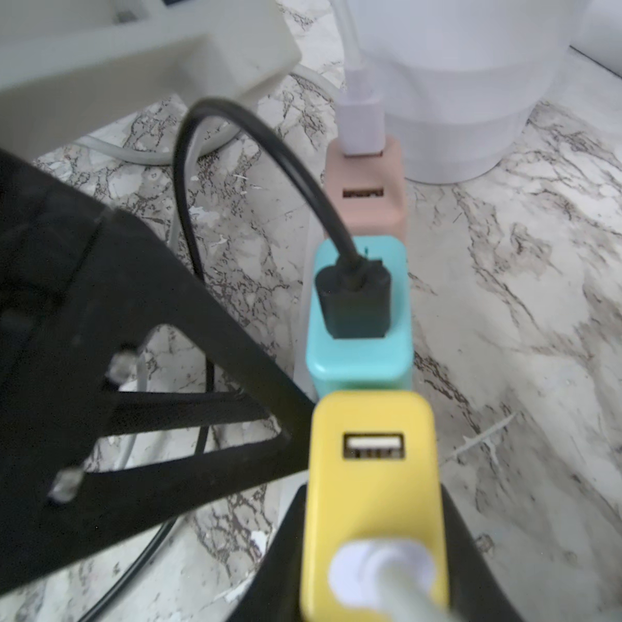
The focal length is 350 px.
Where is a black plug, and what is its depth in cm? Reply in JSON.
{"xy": [368, 296], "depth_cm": 7.2}
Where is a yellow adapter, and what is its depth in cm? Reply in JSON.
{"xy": [376, 497], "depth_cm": 6.4}
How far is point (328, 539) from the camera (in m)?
0.062
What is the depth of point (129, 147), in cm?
24.2
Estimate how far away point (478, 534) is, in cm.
12.2
